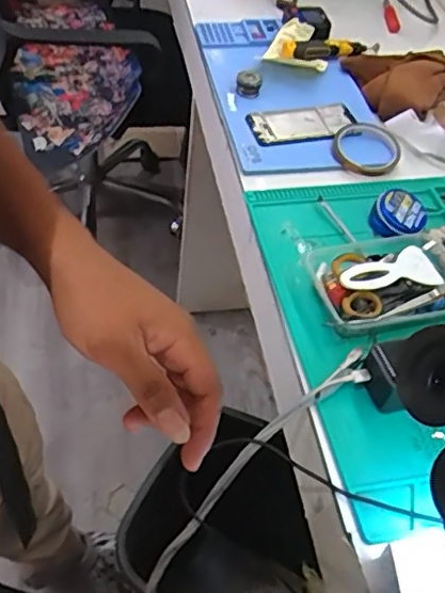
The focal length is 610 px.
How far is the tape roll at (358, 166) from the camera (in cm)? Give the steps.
Endpoints: (331, 149), (401, 149)
Physical span ≈ 9.8 cm
Apparent span = 401 - 331 = 70 px
Distance = focal length * physical span / apparent span = 610 * 9.8 / 70 = 85.4 cm
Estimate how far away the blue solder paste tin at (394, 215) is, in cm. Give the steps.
Endpoints: (368, 215), (427, 215)
Physical span ≈ 7.4 cm
Apparent span = 427 - 368 = 59 px
Distance = focal length * physical span / apparent span = 610 * 7.4 / 59 = 76.5 cm
